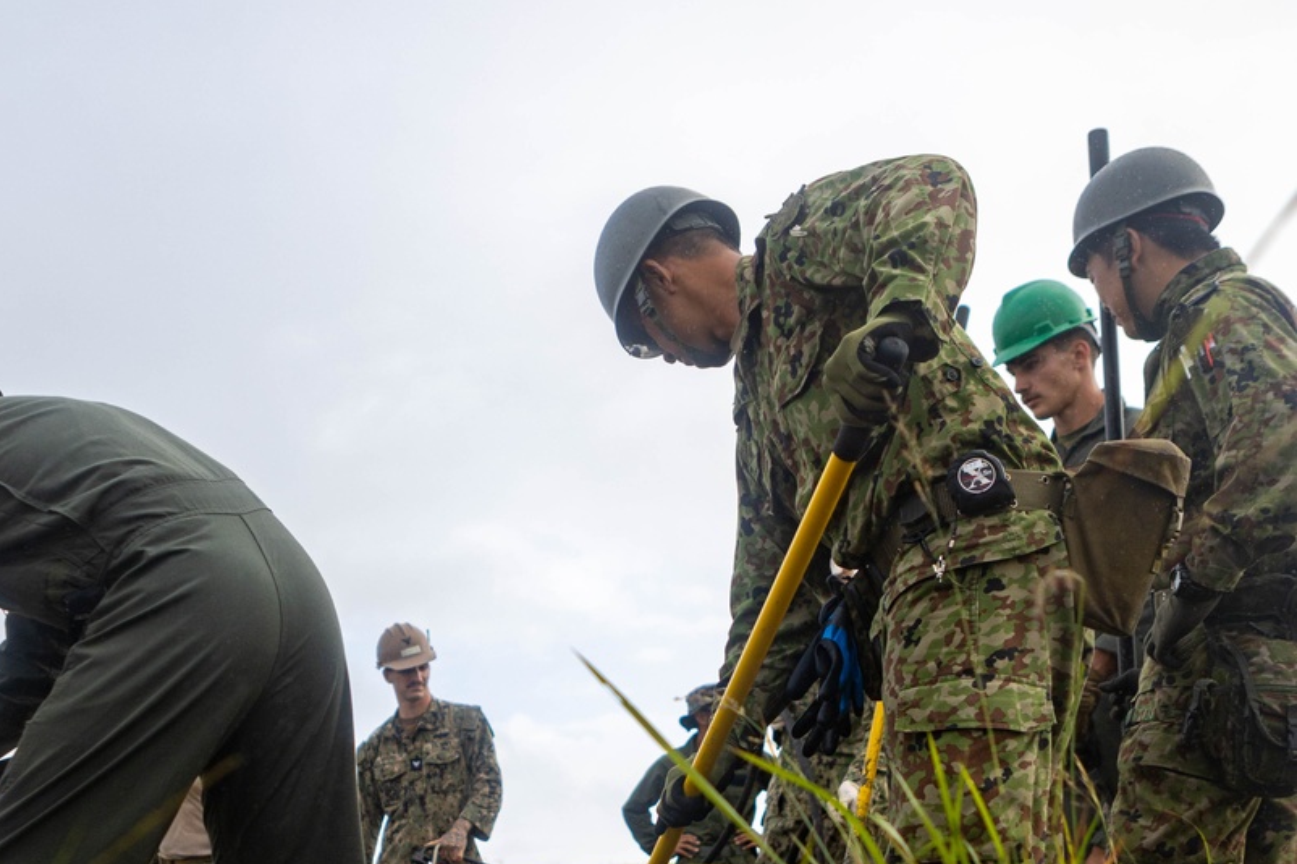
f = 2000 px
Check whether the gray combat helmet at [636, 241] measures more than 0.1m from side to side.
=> yes
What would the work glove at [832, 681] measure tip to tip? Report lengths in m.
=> Around 0.28m long.
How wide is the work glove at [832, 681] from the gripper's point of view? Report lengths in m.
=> About 0.12m across.
